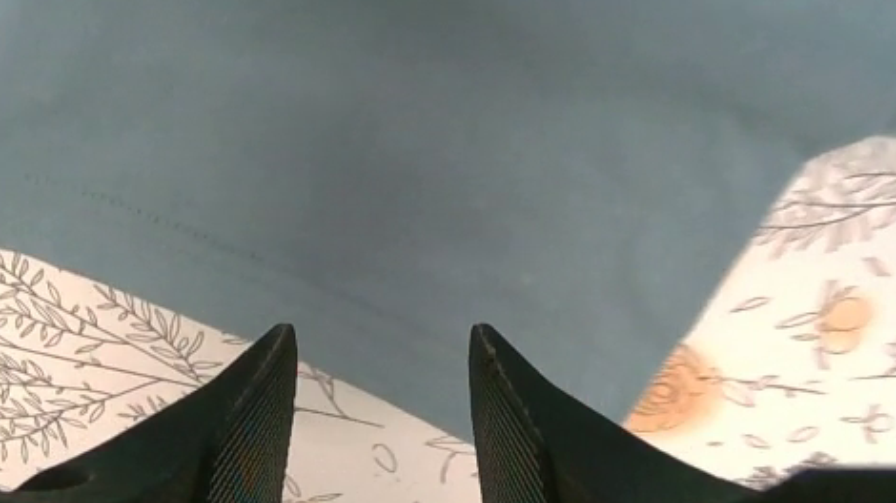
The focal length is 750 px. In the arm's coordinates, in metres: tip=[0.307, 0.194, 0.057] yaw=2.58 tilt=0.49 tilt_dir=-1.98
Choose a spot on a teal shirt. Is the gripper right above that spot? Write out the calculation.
Teal shirt: pixel (380, 65)
Spot straight below the gripper: (397, 257)
Gap right in the image ≈ -0.004 m
Gap up in the image ≈ 0.048 m
Image right, in the arm's axes = (cos(yaw), sin(yaw)) = (cos(2.58), sin(2.58)) = (-0.846, 0.533)
Image up, in the arm's axes = (-sin(yaw), cos(yaw)) = (-0.533, -0.846)
Move = gap right * image right + gap up * image up = -0.004 * (-0.846, 0.533) + 0.048 * (-0.533, -0.846) = (-0.022, -0.043) m
Goal = tip + move = (0.307, 0.194) + (-0.022, -0.043) = (0.285, 0.151) m
Length of the move = sqrt((-0.022)^2 + (-0.043)^2) = 0.048 m
Lined up (within 0.02 m)? 0.048 >= 0.02, so no
